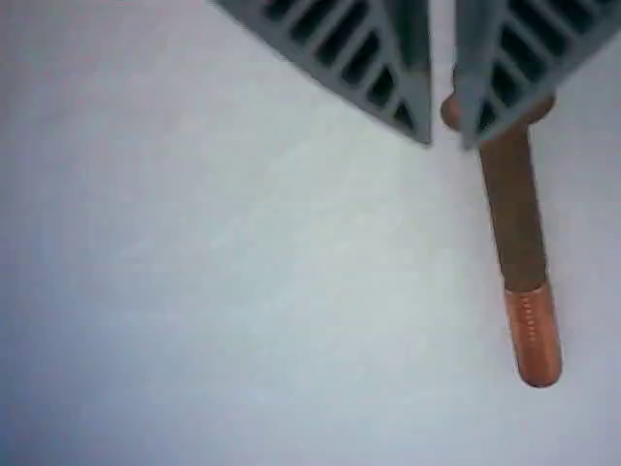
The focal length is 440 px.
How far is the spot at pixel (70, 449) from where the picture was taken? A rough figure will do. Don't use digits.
one hundred fifty-three millimetres
